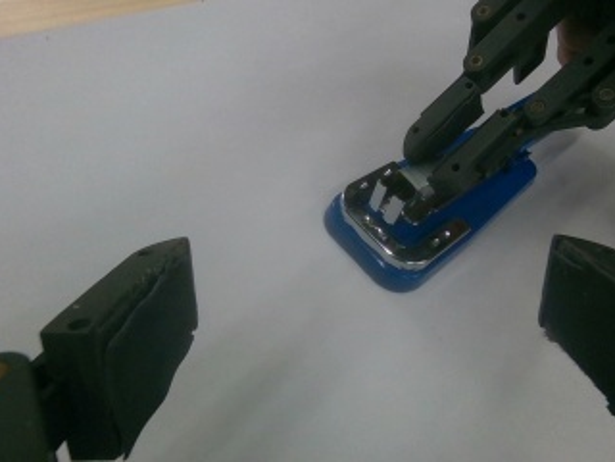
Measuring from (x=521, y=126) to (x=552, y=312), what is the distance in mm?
102

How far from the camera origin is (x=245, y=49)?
28.7 cm

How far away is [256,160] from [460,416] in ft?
0.508

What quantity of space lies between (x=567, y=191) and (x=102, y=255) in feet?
0.856

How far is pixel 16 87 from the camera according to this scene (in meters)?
0.230

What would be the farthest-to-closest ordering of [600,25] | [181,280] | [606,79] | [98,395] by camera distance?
[600,25] → [606,79] → [181,280] → [98,395]

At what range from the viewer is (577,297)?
0.252 feet

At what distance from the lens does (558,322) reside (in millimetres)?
82

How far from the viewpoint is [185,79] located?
0.842 ft

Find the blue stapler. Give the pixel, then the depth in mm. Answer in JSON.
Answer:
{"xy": [425, 212], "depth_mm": 183}

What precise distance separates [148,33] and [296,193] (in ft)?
0.531

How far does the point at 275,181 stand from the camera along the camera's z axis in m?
0.218

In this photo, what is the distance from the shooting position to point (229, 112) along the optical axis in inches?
9.67

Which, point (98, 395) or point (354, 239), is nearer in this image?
point (98, 395)

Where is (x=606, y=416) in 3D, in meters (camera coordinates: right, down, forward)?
(0.125, 0.078, 0.167)

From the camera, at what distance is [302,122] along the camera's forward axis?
0.823ft

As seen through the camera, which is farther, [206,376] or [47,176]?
[47,176]

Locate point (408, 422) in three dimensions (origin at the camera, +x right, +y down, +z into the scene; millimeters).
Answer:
(38, 72, 155)
